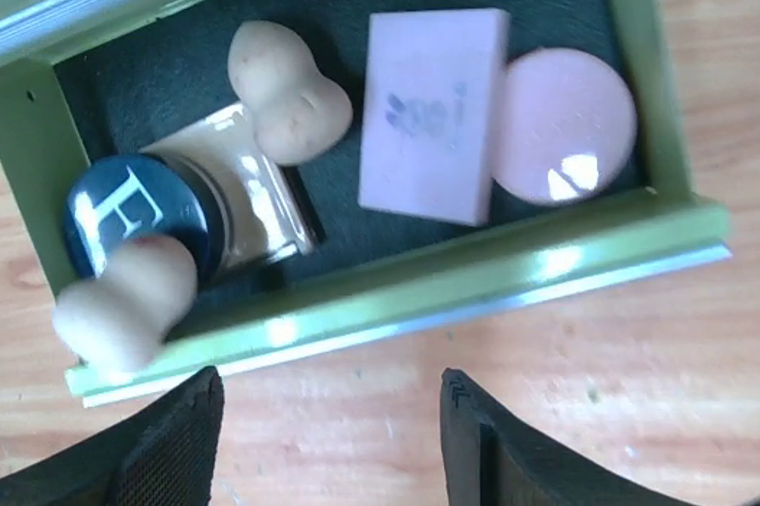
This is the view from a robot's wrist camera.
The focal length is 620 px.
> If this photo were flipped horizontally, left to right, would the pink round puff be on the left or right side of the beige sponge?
left
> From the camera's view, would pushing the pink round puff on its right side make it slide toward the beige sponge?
yes
